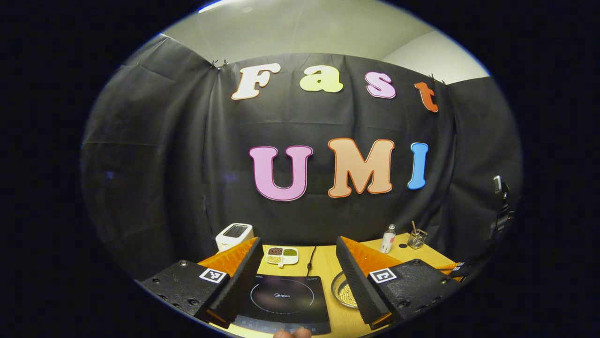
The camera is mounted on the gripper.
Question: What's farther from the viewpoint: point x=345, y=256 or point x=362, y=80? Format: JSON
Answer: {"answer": "point x=362, y=80"}

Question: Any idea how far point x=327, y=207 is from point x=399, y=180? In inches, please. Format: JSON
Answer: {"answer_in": 15.9}

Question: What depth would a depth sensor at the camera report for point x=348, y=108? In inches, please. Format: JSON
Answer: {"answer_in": 25.2}

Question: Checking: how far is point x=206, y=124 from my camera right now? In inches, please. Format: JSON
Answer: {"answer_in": 28.5}

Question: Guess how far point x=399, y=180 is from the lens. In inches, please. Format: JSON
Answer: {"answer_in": 25.5}

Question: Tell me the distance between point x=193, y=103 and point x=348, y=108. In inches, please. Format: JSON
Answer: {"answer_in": 35.1}

